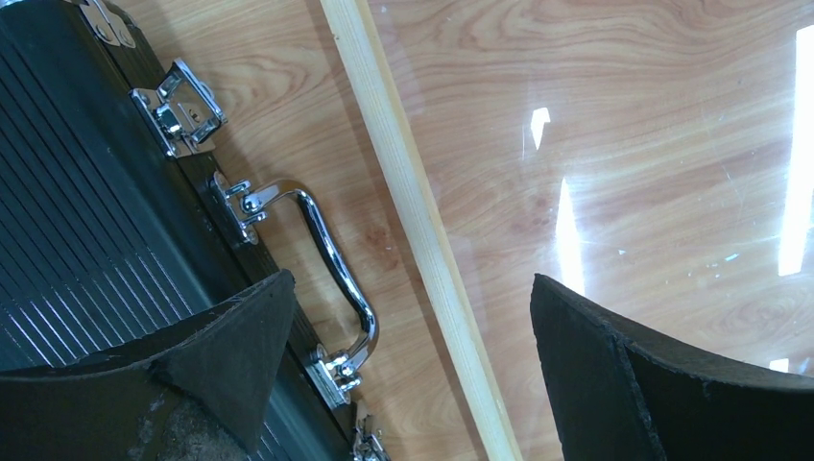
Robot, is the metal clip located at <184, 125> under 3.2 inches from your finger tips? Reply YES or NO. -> NO
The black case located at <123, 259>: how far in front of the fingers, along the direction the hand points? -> 0.3 inches
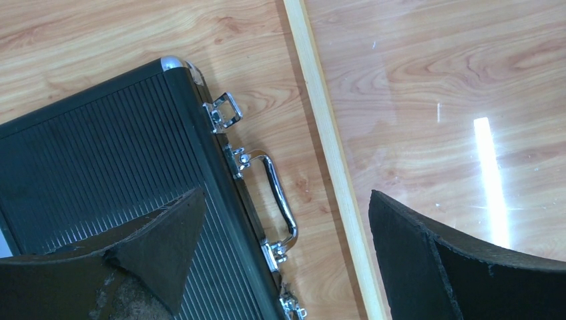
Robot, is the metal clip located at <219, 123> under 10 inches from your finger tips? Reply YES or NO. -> YES
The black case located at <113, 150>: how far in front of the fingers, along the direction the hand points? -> 2.9 inches
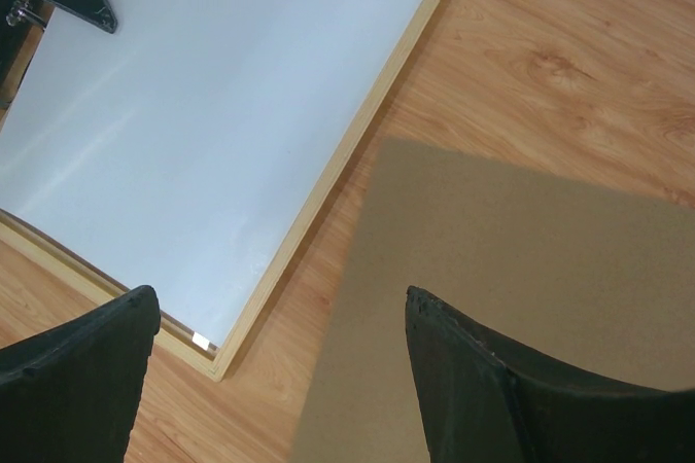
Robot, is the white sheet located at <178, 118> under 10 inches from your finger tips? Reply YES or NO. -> NO
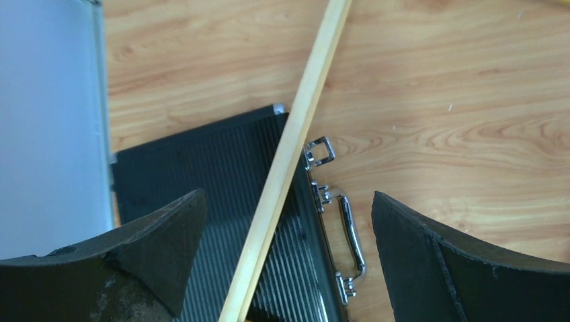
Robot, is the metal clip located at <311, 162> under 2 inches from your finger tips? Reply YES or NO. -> NO
